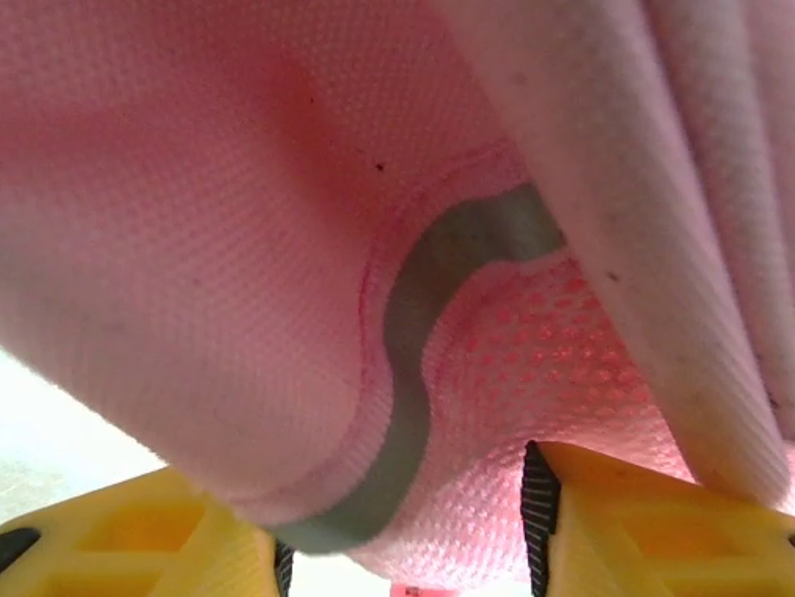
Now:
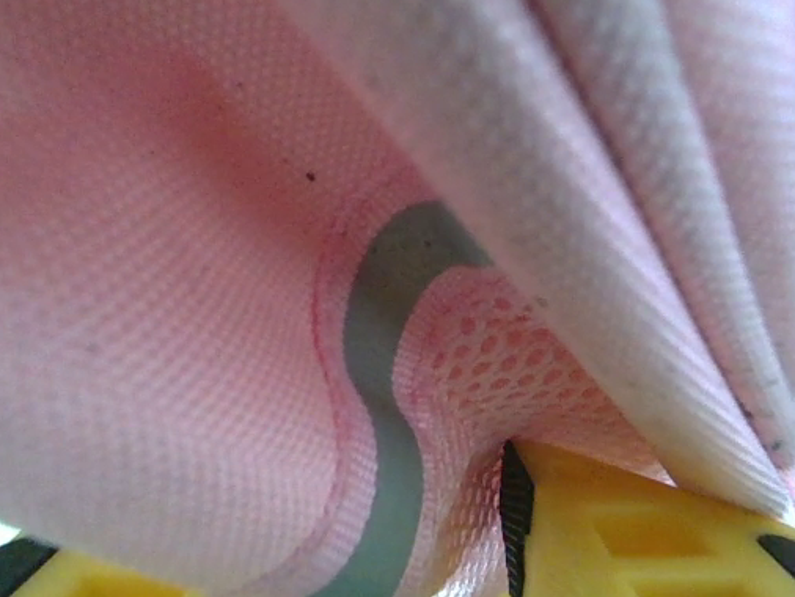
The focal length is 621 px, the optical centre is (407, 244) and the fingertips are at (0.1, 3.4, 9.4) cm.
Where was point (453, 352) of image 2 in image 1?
[484, 340]
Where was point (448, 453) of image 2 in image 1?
[460, 430]
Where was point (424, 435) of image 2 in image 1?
[440, 408]
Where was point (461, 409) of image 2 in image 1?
[481, 393]
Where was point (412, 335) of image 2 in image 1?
[449, 317]
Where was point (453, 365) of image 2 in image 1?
[481, 351]
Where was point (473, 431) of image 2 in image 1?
[489, 416]
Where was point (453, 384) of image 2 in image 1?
[478, 369]
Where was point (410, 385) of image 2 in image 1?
[439, 361]
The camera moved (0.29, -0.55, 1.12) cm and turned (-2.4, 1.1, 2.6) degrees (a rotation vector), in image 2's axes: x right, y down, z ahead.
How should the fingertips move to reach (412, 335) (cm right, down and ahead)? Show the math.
Same point in image 1: (449, 317)
Lens distortion: small
With the camera's turn undone = (449, 317) rotated by (2.4, -1.1, -2.6) degrees = (440, 289)
Parallax in y = 289 - 335 = -46 px
Pixels from centre = 289 - 244 = 45 px
Depth = (focal length * move down - pixels from centre * move ahead) / parallax = (621 * (-0.55) - 45 * 1.12) / (-46) = (-341.55 - 50.4) / (-46) = -391.95 / (-46) = 8.5 cm
Right of the camera = (x - centre x) * depth / focal length = (412 - 407) * 8.5 / 621 = 0.1 cm
Down from the camera = (y - centre y) * depth / focal length = (335 - 244) * 8.5 / 621 = 1.2 cm
From the fingertips = (right, down, depth) - fingertips = (0.1, 1.2, 8.5) - (0.1, 3.4, 9.4) = (0.0, -2.2, -0.9) cm
Between the fingers? no
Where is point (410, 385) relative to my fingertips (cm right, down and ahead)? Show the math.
Same point in image 1: (439, 361)
Lens distortion: small
With the camera's turn undone = (439, 361) rotated by (2.4, -1.1, -2.6) degrees = (432, 333)
Parallax in y = 333 - 385 = -52 px
Pixels from centre = 333 - 244 = 89 px
Depth = (focal length * move down - pixels from centre * move ahead) / parallax = (621 * (-0.55) - 89 * 1.12) / (-52) = (-341.55 - 99.68) / (-52) = -441.23 / (-52) = 8.5 cm
Right of the camera = (x - centre x) * depth / focal length = (410 - 407) * 8.5 / 621 = 0.0 cm
Down from the camera = (y - centre y) * depth / focal length = (385 - 244) * 8.5 / 621 = 1.9 cm
From the fingertips = (right, down, depth) - fingertips = (0.0, 1.9, 8.5) - (0.1, 3.4, 9.4) = (-0.1, -1.5, -0.9) cm
Between the fingers? maybe
